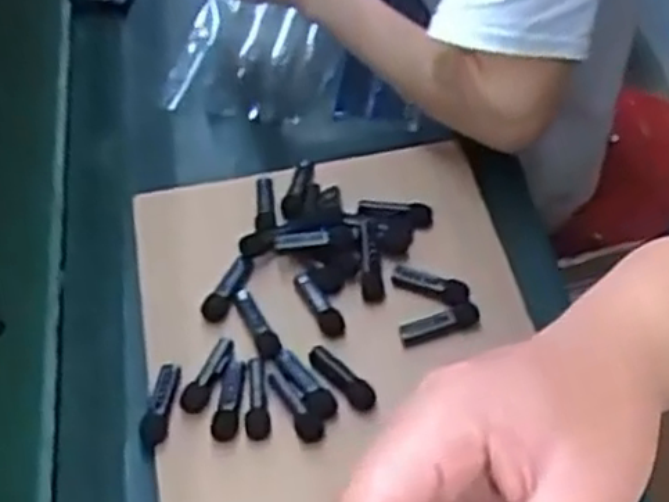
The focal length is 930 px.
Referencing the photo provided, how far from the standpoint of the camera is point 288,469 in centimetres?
67.5

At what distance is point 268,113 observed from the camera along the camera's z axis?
100.0cm

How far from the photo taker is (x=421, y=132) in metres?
0.87

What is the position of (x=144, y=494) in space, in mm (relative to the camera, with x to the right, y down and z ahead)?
(-135, 174, 676)

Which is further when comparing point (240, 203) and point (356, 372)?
point (240, 203)

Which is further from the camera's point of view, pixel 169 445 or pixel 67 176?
pixel 67 176

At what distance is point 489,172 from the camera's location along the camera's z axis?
0.88m

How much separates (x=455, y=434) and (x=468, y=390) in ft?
0.04

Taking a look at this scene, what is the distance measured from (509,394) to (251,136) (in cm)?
76.7

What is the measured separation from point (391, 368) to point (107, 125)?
0.42 m

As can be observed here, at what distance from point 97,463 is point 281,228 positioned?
233 millimetres

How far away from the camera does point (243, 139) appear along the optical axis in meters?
0.97

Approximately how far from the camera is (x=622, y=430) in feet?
0.83

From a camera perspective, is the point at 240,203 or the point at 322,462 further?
the point at 240,203

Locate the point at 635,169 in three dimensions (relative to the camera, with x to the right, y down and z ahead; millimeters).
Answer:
(372, -101, 1126)

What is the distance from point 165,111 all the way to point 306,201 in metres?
0.24

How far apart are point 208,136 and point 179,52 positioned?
131 mm

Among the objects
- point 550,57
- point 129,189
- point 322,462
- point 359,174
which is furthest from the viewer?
point 129,189

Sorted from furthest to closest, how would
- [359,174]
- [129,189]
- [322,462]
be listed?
1. [129,189]
2. [359,174]
3. [322,462]

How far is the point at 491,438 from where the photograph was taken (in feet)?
0.79

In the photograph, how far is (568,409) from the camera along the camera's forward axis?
0.824 ft

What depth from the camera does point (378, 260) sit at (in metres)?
0.77

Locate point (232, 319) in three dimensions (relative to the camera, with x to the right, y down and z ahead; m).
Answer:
(-0.080, 0.054, 0.747)
